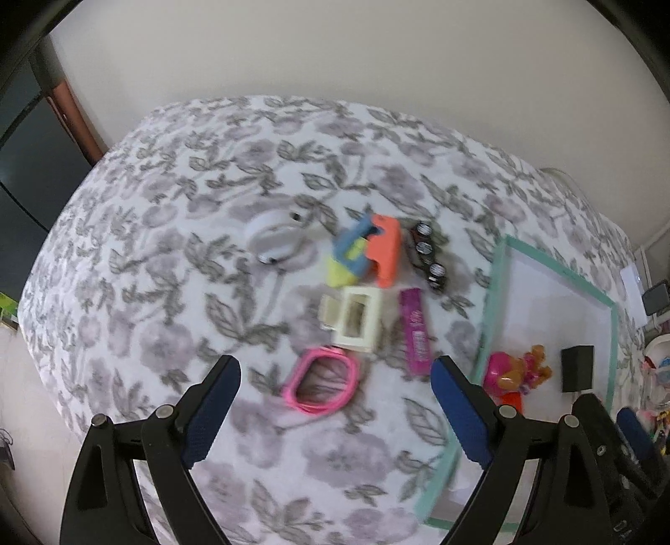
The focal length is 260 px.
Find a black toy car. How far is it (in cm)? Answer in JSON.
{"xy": [429, 260], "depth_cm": 22.2}
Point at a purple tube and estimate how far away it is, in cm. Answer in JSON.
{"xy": [415, 336], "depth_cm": 21.6}
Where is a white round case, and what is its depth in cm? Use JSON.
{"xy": [274, 239], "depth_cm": 25.2}
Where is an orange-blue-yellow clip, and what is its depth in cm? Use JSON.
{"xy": [369, 256], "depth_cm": 23.7}
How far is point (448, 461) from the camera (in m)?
0.160
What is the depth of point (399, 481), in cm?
17.4
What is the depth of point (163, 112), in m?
0.452
